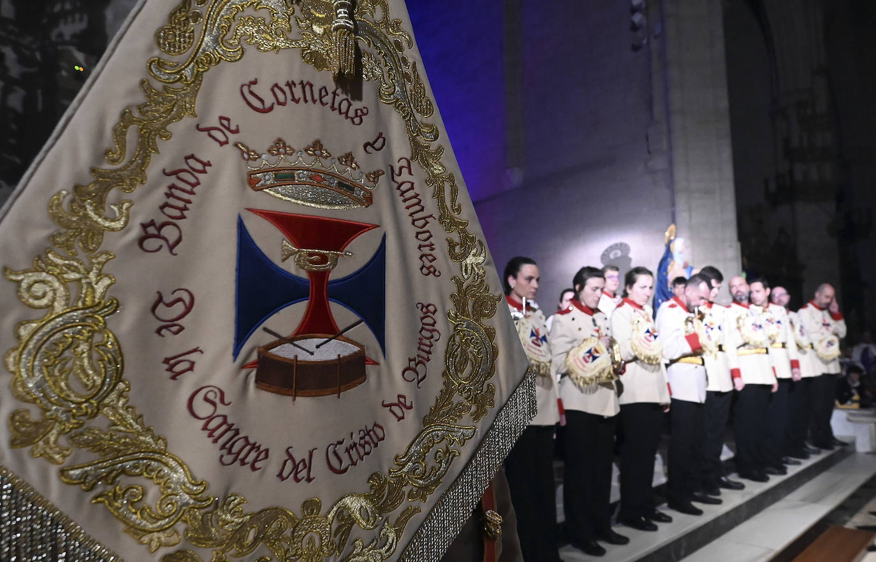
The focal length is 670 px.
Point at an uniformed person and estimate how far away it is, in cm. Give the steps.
Location: (586, 411)
Edges: (583, 267), (591, 553)
Span in the image = √((591 - 583)² + (553 - 267)²) = 286 px
Real span ≈ 162.8 cm
Distance = focal length × real span / span in the image = 670 × 162.8 / 286 = 381.4 cm
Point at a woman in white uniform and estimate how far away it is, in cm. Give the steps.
Location: (540, 429)
Edges: (526, 258), (540, 560)
Span in the image = √((540 - 526)² + (560 - 258)²) = 302 px
Real span ≈ 158.8 cm
Distance = focal length × real span / span in the image = 670 × 158.8 / 302 = 352.3 cm
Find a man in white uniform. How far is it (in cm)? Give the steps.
Location: (685, 393)
Edges: (688, 279), (688, 514)
Span in the image = 514 - 279 = 235 px
Real span ≈ 161.7 cm
Distance = focal length × real span / span in the image = 670 × 161.7 / 235 = 461.0 cm
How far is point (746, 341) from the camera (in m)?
5.457
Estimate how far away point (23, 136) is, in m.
1.591
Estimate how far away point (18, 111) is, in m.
1.597
